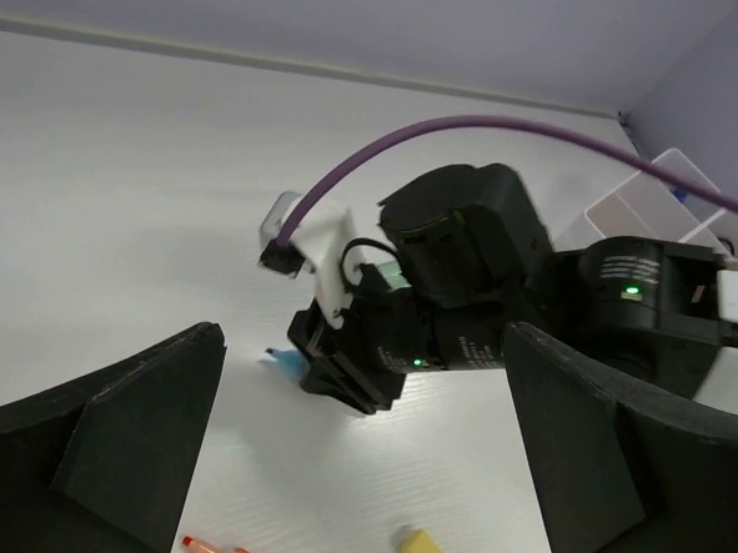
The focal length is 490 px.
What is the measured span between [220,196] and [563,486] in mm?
441

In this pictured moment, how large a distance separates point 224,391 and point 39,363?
0.13m

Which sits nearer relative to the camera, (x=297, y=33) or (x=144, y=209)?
(x=144, y=209)

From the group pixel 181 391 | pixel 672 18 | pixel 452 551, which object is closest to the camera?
pixel 181 391

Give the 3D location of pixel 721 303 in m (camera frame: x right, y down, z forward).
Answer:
(0.158, 0.012, 0.213)

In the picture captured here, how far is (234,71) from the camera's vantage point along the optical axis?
580 mm

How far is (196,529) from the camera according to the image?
1.102ft

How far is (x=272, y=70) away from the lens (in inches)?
24.05

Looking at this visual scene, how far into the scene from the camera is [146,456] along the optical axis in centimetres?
10.5

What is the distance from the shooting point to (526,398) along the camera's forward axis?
5.22 inches

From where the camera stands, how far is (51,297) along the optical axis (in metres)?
0.38

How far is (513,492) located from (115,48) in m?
0.61

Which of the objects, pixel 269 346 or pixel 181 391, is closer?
pixel 181 391

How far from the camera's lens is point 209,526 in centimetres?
34.0

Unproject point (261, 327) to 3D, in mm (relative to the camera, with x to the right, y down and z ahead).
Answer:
(-93, 45, 428)

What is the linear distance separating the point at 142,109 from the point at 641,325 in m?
0.50

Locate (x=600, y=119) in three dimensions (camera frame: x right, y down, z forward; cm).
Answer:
(40.4, -27.5, 83.9)

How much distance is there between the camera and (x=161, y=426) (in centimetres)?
11.2

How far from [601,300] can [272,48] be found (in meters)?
0.55

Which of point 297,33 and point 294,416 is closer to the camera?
point 294,416

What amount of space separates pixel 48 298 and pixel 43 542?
0.36m

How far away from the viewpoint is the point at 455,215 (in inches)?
8.84

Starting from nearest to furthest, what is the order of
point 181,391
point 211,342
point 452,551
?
point 181,391
point 211,342
point 452,551
